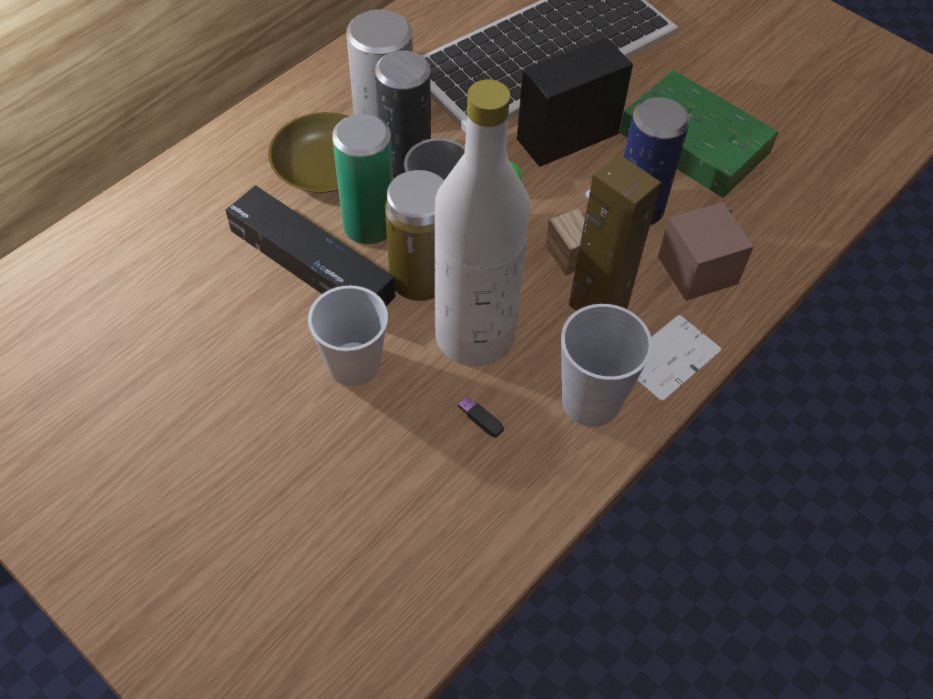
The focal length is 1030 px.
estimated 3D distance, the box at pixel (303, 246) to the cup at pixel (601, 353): 30.3 cm.
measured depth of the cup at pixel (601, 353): 92.0 cm.
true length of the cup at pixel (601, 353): 11.0 cm.
